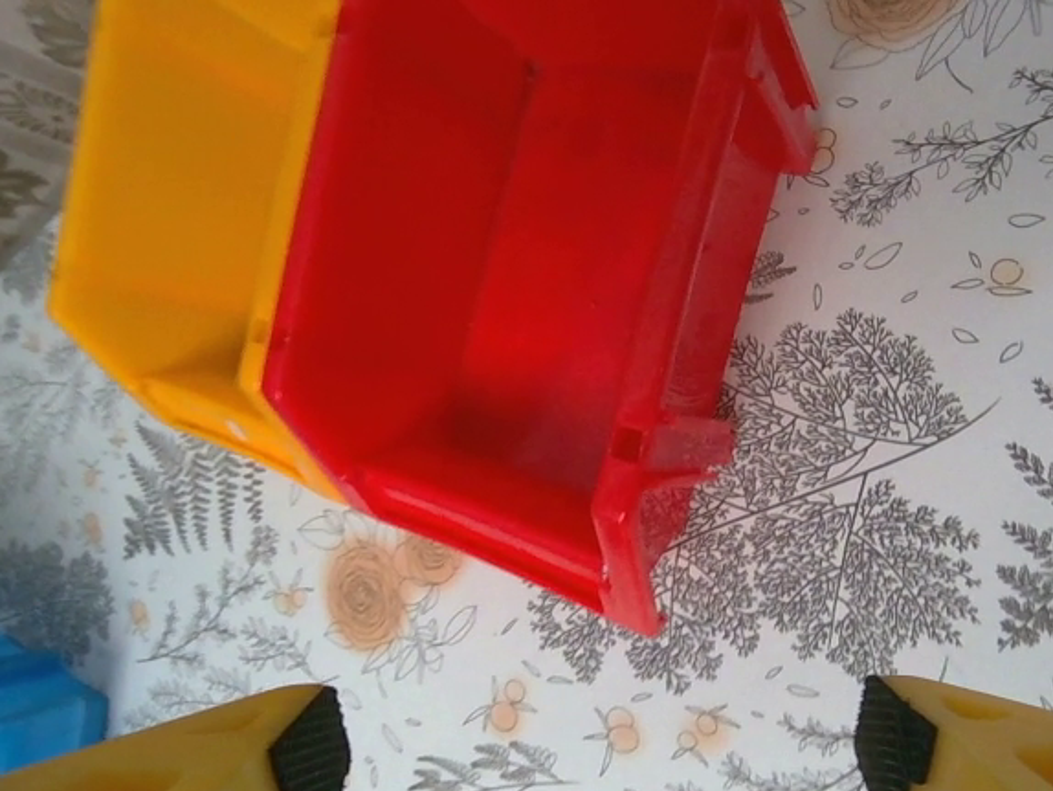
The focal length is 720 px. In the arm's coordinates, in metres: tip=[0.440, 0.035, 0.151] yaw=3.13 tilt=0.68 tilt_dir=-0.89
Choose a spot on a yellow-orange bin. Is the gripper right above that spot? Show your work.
Yellow-orange bin: at (202, 87)
Spot straight below the gripper: (807, 583)
Error right in the picture ≈ -0.209 m
Error up in the picture ≈ 0.187 m
Picture right, in the arm's axes = (cos(yaw), sin(yaw)) = (cos(3.13), sin(3.13)) = (-1.000, 0.012)
Picture up, in the arm's axes = (-sin(yaw), cos(yaw)) = (-0.012, -1.000)
Move = error right × picture right + error up × picture up = -0.209 × (-1.000, 0.012) + 0.187 × (-0.012, -1.000) = (0.207, -0.190) m
Target = tip + move = (0.440, 0.035) + (0.207, -0.190) = (0.647, -0.155) m
Length of the move = √(0.207² + (-0.190)²) = 0.281 m
Lined up (within 0.02 m)? 0.281 ≥ 0.02, so no
